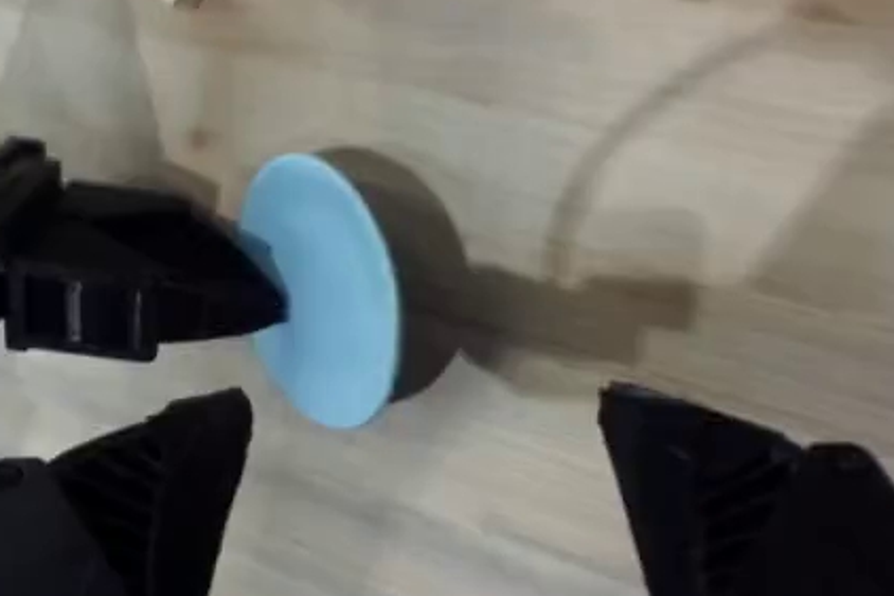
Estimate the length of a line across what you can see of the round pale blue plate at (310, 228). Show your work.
Real span ≈ 11.1 cm
Edge pixels: (305, 155), (341, 426)
Span in the image = √((341 − 305)² + (426 − 155)²) = 273 px
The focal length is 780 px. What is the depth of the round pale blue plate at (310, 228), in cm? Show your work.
Distance from the camera = focal length × real span ÷ span in the image = 780 × 11.1 ÷ 273 = 31.7 cm
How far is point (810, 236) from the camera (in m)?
0.267
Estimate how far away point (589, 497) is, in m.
0.326
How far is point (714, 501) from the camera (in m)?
0.144
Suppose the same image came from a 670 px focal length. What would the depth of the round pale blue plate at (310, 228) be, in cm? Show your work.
Distance from the camera = focal length × real span ÷ span in the image = 670 × 11.1 ÷ 273 = 27.2 cm
